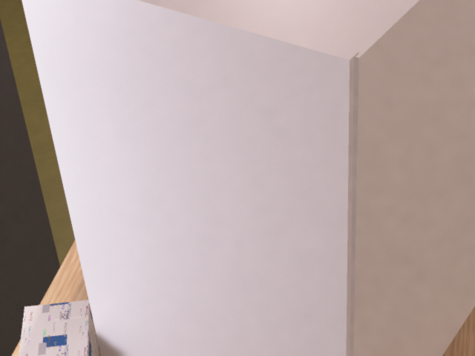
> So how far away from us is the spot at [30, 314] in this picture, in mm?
1027 mm
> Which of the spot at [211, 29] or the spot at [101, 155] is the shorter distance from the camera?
the spot at [211, 29]
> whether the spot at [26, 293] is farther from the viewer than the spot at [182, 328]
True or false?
true
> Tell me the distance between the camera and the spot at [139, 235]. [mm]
859 mm
